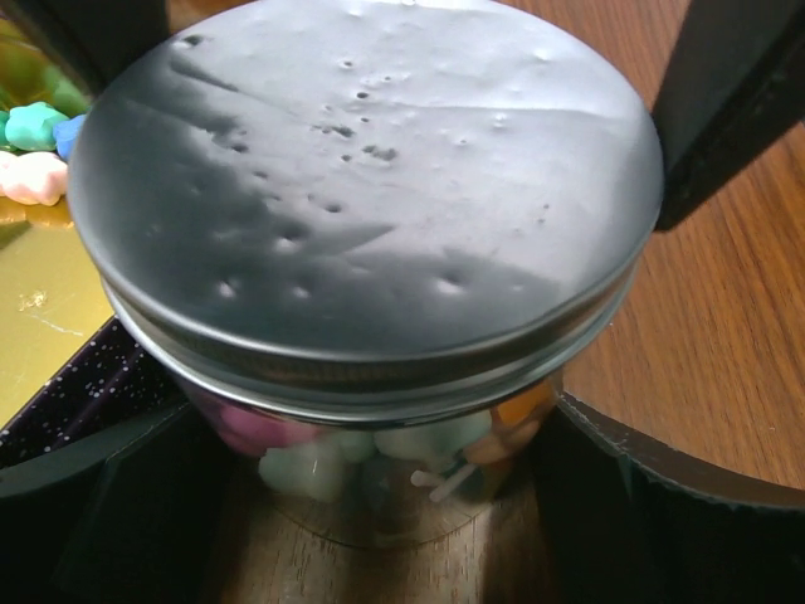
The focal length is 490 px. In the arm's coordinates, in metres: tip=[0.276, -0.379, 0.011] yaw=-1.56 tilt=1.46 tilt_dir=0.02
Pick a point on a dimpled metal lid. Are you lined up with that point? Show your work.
Dimpled metal lid: at (367, 188)
Spot straight below the gripper: (383, 386)
Error right in the image ≈ 0.005 m (measured in the arm's xy plane; from this camera angle, the point appears left of the landing spot)
Error up in the image ≈ -0.018 m (measured in the arm's xy plane; from this camera angle, the point appears above the landing spot)
Image right, in the arm's axes = (cos(yaw), sin(yaw)) = (cos(-1.56), sin(-1.56)) = (0.011, -1.000)
Image up, in the arm's axes = (-sin(yaw), cos(yaw)) = (1.000, 0.011)
Move = error right × image right + error up × image up = 0.005 × (0.011, -1.000) + (-0.018) × (1.000, 0.011) = (-0.018, -0.005) m
Target = tip + move = (0.276, -0.379) + (-0.018, -0.005) = (0.258, -0.384) m
Length of the move = √((-0.018)² + (-0.005)²) = 0.019 m
Lined up (within 0.02 m)? 0.019 < 0.02, so yes
